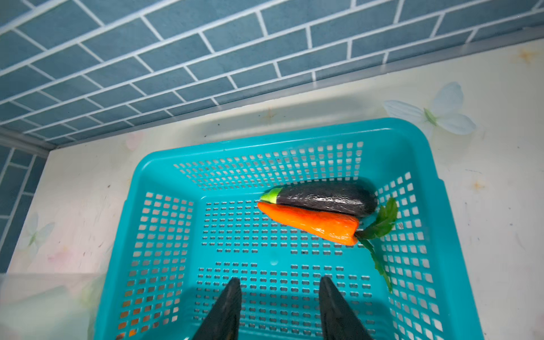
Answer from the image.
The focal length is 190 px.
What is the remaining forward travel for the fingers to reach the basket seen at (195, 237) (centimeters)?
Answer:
19.1
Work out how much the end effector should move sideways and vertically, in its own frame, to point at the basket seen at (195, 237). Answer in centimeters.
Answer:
left by 13.7, down by 14.7
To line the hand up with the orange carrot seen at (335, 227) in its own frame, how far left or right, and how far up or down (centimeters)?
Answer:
right by 7.5, down by 7.2
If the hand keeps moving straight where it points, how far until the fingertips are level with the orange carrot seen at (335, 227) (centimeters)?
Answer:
12.6
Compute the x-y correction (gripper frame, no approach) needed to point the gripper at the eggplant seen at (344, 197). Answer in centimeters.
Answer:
right by 8.9, down by 4.4
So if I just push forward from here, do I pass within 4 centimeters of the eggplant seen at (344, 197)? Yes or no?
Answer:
no
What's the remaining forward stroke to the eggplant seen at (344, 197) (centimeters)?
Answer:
14.7
